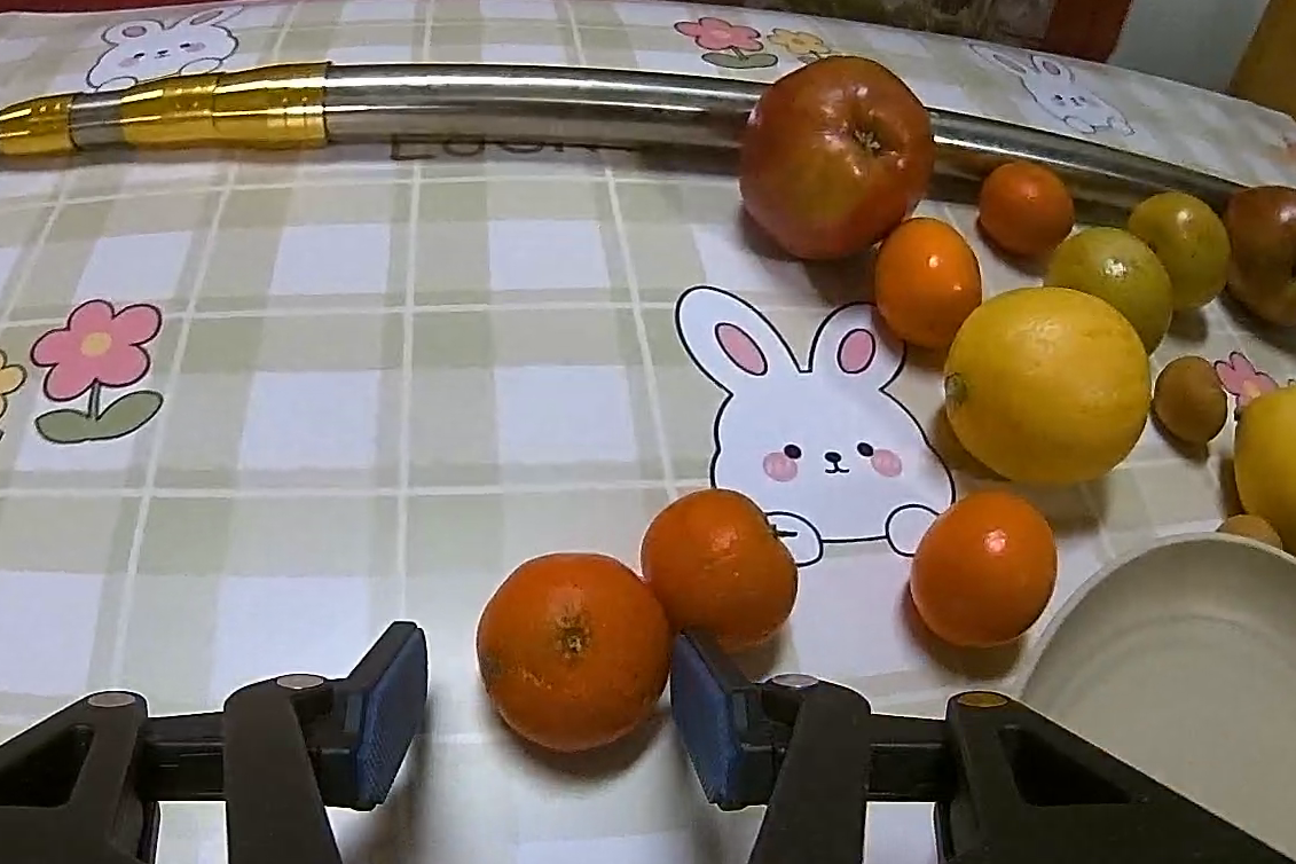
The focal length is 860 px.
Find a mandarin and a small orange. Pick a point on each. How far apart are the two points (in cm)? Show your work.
Mandarin: at (575, 635), depth ≈ 14.3 cm
Small orange: at (716, 563), depth ≈ 15.9 cm
Difference in the image plane ≈ 2.9 cm
Depth difference = 15.9 − 14.3 = 1.6 cm
Distance = √(difference in the image plane² + depth difference²) = √(2.9² + 1.6²) = 3.3 cm
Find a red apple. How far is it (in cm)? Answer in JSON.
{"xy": [837, 154], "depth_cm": 22.2}
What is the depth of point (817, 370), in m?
0.24
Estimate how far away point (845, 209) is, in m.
0.23
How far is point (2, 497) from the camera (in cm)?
19.3
